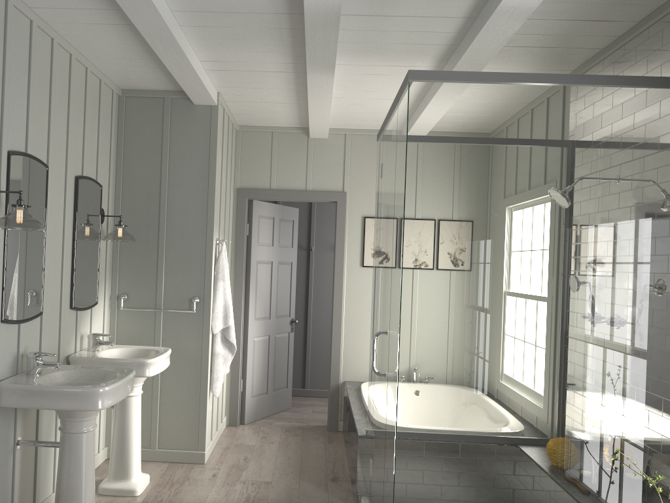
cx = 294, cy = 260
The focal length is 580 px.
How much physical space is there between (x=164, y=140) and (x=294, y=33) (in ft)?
5.15

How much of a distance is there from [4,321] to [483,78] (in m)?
2.48

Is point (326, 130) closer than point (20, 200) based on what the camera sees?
No

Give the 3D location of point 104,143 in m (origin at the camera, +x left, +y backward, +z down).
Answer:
(1.35, -4.10, -0.83)

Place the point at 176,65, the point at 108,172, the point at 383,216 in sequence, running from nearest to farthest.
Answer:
the point at 383,216 < the point at 176,65 < the point at 108,172

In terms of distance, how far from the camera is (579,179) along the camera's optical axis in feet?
7.94

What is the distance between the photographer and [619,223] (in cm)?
241

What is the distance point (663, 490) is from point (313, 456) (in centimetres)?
265

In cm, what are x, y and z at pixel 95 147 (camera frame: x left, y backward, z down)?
(136, -395, -77)

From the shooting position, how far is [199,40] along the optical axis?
10.9 feet

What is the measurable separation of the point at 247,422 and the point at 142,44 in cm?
346

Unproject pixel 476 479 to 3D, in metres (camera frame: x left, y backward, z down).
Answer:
(-0.76, -2.43, 0.92)

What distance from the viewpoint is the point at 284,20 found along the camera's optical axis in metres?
2.99

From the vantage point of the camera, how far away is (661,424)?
2.40 m

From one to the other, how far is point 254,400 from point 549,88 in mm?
3981

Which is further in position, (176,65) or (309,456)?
(309,456)

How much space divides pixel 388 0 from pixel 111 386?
228 cm

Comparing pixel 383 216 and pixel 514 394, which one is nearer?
pixel 514 394

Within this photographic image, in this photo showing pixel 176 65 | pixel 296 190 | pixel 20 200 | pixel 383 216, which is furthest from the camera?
pixel 296 190

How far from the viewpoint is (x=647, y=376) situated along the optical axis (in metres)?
2.40

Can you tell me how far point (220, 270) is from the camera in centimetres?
443

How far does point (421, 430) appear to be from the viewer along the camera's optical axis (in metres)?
2.44

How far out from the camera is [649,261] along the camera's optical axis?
241cm
